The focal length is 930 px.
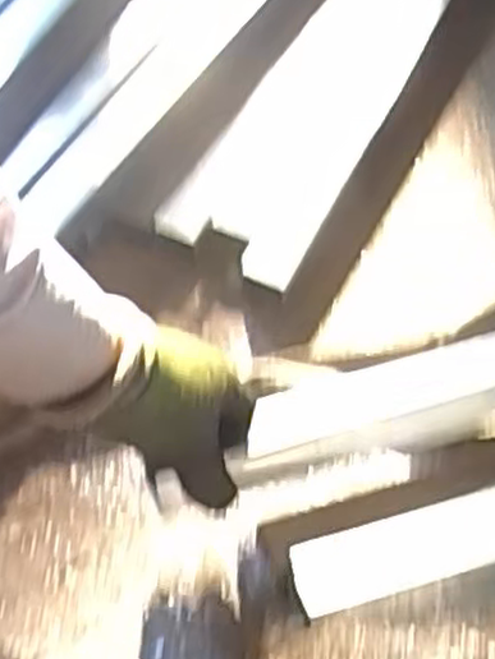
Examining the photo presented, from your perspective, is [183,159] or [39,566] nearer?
[39,566]

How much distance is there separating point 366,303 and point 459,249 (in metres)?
0.104

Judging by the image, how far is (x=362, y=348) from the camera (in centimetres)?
74.9

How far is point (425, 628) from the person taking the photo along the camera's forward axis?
2.085ft

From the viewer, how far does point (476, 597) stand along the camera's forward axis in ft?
2.122

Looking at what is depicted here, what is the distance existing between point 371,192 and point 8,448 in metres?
0.392

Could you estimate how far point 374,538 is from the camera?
0.614 m

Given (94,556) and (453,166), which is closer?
(94,556)

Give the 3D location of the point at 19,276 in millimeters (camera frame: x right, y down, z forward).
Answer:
(-110, -26, 445)

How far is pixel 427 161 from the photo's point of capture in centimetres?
88.4

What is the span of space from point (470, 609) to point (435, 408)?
13.9cm

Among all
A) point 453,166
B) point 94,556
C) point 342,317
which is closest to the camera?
point 94,556

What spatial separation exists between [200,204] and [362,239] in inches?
5.70

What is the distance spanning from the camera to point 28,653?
62.1 centimetres

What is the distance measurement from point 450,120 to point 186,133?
0.878ft

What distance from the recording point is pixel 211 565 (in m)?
0.659

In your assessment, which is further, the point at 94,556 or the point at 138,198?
the point at 138,198

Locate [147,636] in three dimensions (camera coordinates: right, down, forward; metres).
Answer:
(-0.068, 0.209, 0.630)

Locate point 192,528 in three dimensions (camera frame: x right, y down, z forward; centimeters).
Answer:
(-4.0, 14.5, 67.6)

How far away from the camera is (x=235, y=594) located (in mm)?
651

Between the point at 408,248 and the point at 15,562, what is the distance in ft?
1.373

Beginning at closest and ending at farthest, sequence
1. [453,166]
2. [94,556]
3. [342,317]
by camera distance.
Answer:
[94,556], [342,317], [453,166]

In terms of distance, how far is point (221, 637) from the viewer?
2.074 feet
